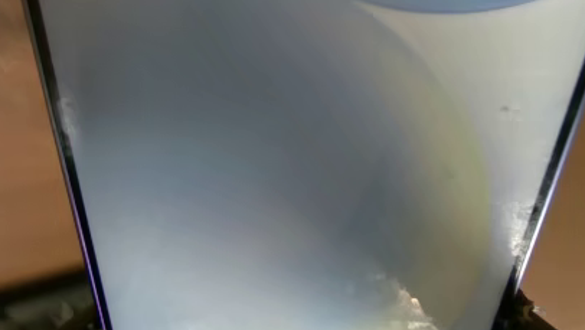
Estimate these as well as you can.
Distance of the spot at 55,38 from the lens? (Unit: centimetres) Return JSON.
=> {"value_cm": 6.7}
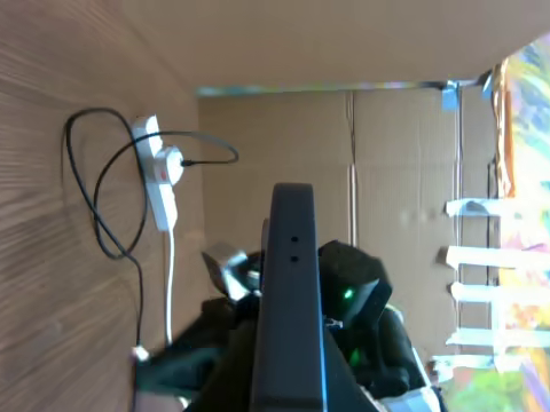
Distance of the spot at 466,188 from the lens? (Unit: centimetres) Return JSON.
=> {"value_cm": 109.8}
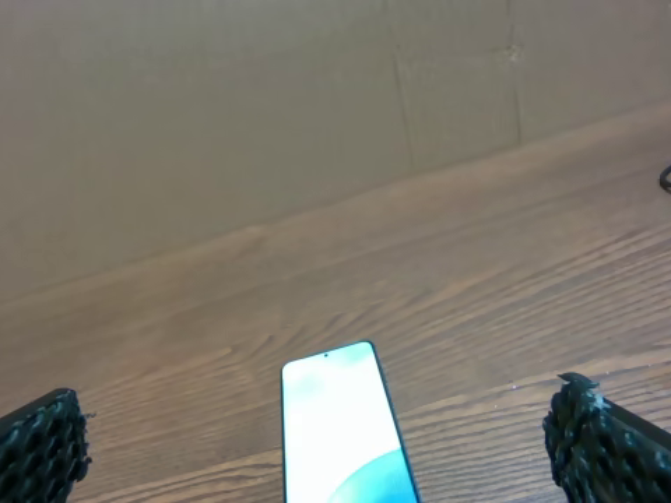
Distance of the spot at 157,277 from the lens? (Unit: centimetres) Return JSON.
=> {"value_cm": 56.8}
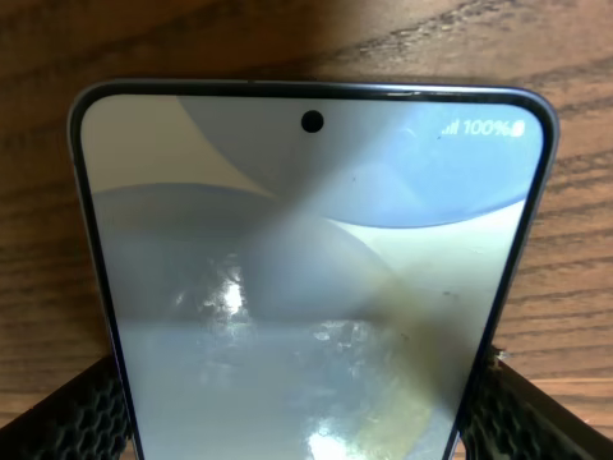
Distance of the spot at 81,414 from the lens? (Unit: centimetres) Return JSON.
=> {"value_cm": 7.5}
